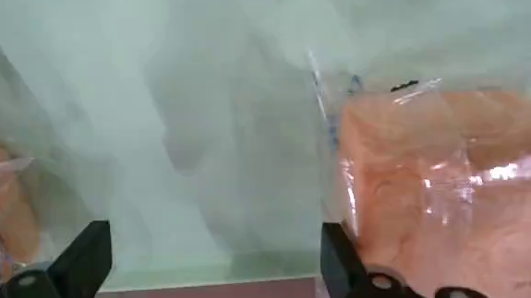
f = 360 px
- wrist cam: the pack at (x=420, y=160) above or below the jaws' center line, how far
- 34 millimetres up
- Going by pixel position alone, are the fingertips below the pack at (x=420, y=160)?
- yes
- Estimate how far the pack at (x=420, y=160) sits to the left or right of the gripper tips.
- 79 millimetres to the right
